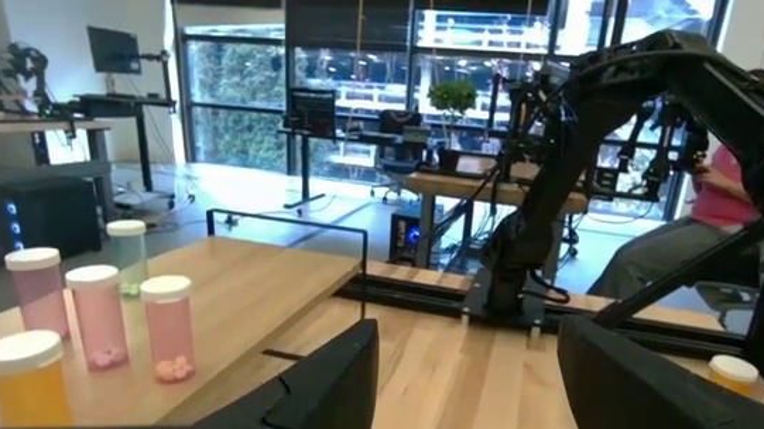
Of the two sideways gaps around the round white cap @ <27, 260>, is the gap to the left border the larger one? no
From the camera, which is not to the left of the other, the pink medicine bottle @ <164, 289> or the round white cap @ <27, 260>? the pink medicine bottle
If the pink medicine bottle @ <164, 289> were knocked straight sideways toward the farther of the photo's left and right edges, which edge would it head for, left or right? right
